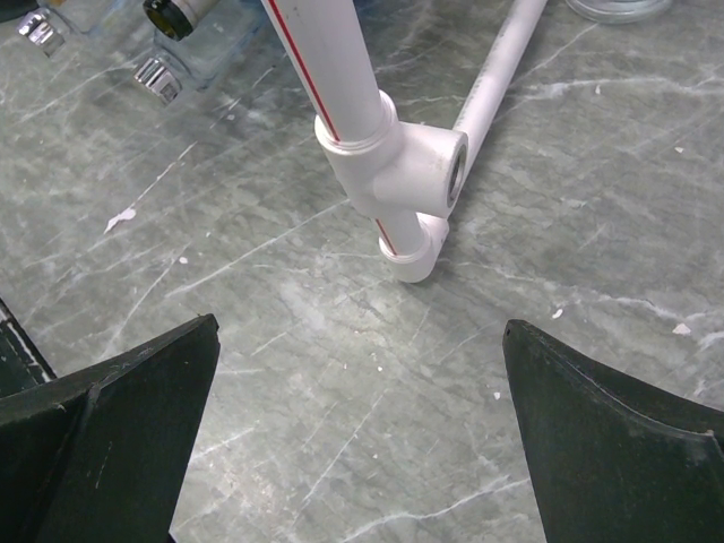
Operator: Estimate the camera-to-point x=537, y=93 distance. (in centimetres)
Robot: 38.8
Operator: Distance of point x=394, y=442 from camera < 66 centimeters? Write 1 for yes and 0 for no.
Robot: 1
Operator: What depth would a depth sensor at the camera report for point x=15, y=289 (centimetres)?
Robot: 43.7
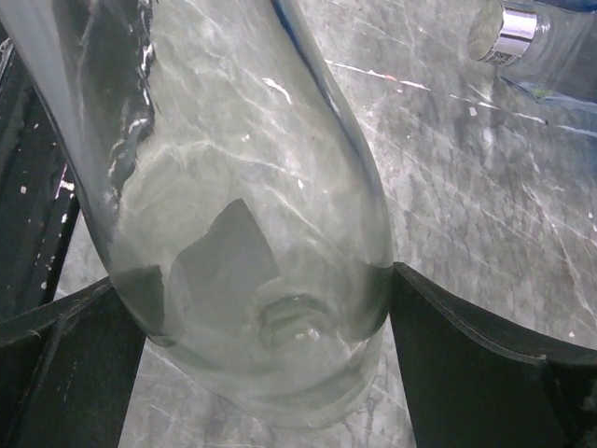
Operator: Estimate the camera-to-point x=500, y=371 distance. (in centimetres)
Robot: 6.9
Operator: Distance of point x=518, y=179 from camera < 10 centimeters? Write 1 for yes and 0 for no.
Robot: 0
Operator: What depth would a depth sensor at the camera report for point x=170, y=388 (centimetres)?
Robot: 23.4
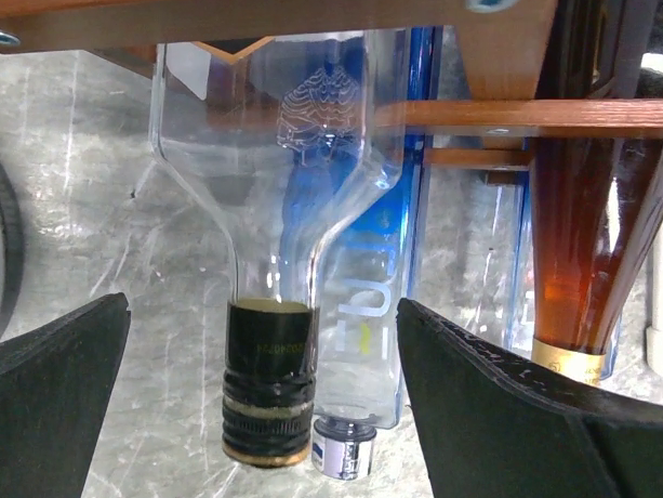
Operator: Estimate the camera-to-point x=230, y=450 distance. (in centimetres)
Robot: 13.8
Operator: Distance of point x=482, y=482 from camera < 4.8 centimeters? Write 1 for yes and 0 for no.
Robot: 0
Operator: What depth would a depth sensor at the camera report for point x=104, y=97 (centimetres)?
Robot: 24.4
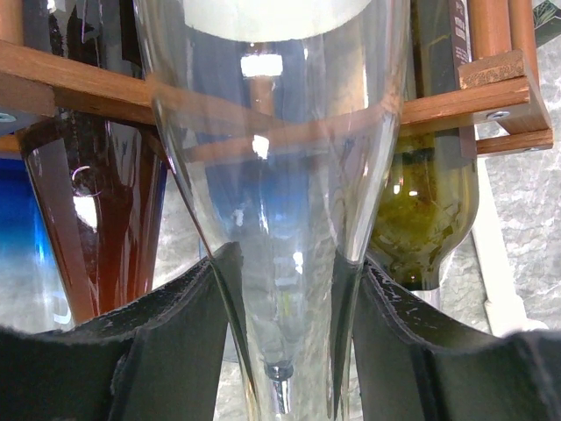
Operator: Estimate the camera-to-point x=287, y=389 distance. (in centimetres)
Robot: 12.4
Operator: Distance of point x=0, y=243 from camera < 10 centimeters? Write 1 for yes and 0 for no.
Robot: 0
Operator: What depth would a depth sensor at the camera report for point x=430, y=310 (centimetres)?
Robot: 8.5
